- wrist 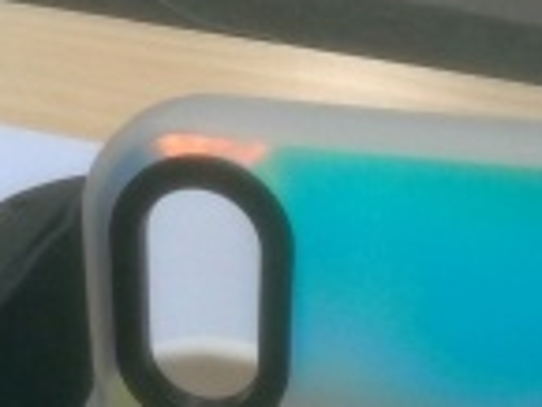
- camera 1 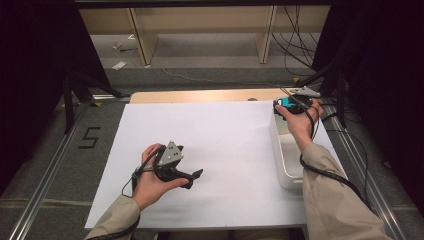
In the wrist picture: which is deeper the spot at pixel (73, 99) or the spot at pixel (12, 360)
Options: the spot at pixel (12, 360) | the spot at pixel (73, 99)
the spot at pixel (73, 99)

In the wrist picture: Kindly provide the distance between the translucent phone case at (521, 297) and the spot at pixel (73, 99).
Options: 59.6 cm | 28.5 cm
28.5 cm

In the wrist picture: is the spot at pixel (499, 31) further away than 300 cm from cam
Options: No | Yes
No

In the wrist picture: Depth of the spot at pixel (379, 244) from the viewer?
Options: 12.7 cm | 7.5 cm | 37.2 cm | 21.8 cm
7.5 cm

